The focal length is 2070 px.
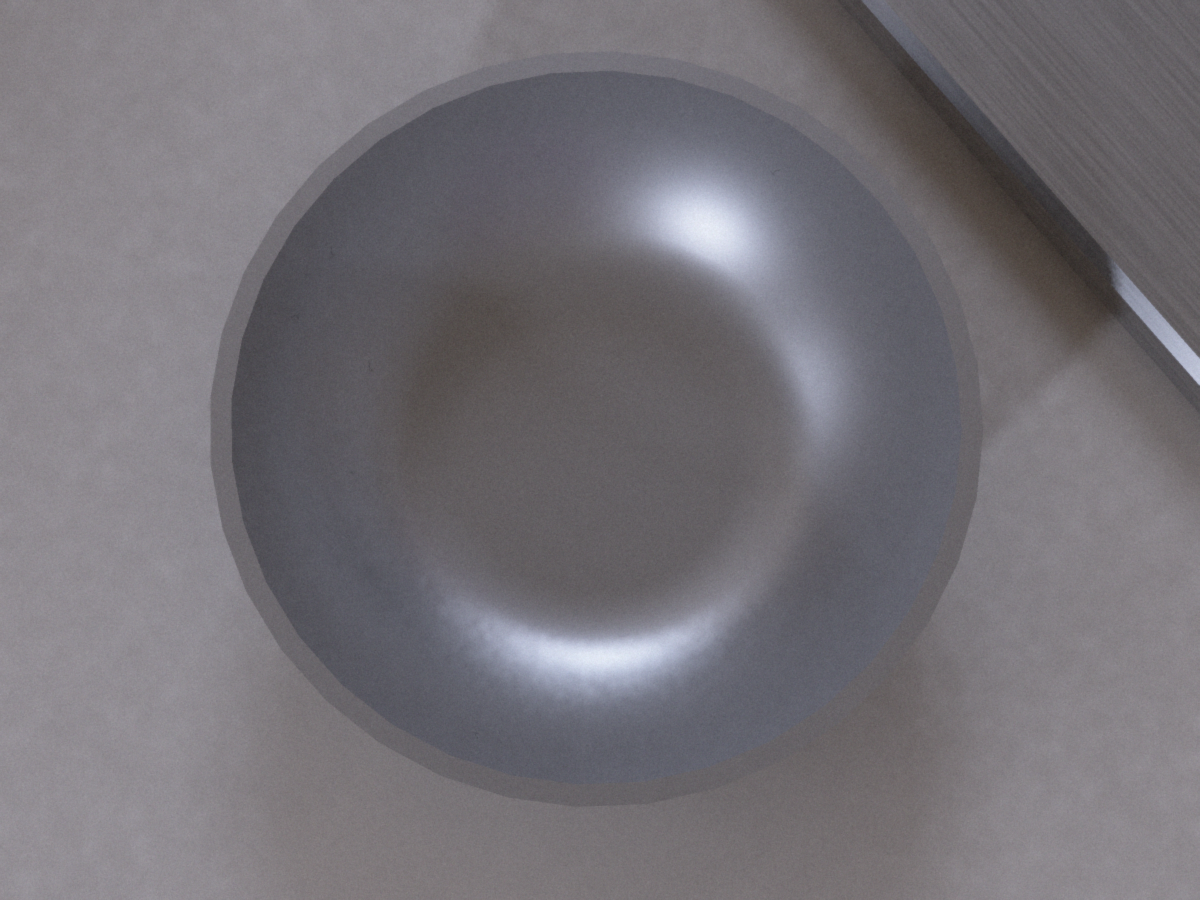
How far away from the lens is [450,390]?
318 mm

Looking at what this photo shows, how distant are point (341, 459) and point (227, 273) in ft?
0.129

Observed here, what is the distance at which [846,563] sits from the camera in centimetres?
30.2

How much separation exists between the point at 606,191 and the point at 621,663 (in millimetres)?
72

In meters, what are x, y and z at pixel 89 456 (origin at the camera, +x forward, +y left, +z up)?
(0.320, 0.079, -0.001)

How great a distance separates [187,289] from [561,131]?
65mm

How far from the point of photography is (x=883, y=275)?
301 mm

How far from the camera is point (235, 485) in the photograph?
287 mm

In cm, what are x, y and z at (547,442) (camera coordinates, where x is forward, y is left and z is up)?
(31.6, 0.8, 0.1)

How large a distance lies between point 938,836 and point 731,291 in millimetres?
88

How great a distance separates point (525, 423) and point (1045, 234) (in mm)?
87

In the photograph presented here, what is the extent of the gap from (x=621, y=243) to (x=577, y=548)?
0.157 ft

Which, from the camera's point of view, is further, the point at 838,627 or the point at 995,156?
the point at 995,156

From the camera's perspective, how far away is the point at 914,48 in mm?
321

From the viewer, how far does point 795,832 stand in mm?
308

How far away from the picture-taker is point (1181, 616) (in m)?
0.314

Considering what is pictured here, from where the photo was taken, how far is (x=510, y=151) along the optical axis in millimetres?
310

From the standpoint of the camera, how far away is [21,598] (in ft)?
1.036

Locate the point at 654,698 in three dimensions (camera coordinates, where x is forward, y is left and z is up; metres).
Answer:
(0.301, -0.008, -0.036)

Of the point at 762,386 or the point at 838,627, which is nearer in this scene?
the point at 838,627
